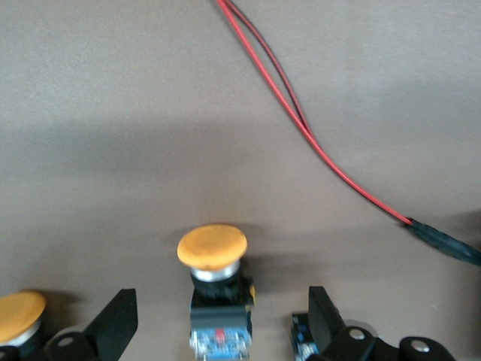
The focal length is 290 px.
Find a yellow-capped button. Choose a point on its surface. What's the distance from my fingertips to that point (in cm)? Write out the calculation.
Where the fingertips would meet: pixel (224, 293), depth ≈ 16.4 cm
Yellow-capped button: pixel (211, 247), depth ≈ 16.0 cm
Forward = object depth − fingertip depth = 16.0 − 16.4 = -0.4 cm
Right of the fingertips ≈ -0.7 cm
Down from the fingertips ≈ -2.7 cm
Distance = √(forward² + right² + down²) = √((-0.4)² + (-0.7)² + (-2.7)²) = 2.8 cm
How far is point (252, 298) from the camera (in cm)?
17.3
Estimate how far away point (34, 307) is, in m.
0.183
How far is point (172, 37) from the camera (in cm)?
14.8
